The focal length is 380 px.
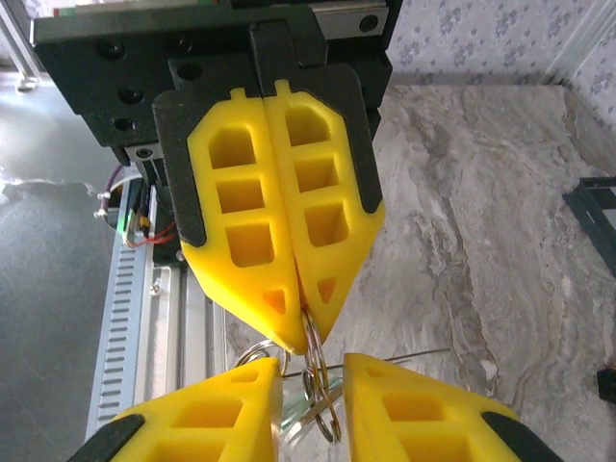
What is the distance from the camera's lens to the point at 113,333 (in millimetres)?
404

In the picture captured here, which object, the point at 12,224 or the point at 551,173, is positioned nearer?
the point at 12,224

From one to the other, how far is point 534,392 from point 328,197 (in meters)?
0.447

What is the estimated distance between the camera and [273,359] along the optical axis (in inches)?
3.46

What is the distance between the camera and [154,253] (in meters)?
0.455

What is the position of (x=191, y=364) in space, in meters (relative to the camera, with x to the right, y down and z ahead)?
(-0.124, 0.140, 0.394)

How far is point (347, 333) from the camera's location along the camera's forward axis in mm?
430

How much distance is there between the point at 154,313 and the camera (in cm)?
42.1

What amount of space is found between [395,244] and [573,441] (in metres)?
0.282

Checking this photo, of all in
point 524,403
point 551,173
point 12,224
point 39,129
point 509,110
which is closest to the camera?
point 524,403

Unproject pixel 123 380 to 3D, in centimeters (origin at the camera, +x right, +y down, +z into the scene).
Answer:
(-18.9, 15.2, 37.9)

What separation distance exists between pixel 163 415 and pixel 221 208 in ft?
0.156

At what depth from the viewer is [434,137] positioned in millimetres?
639

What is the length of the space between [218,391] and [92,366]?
38.7cm

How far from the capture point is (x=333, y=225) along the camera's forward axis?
3.88 inches

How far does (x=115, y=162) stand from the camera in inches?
20.98
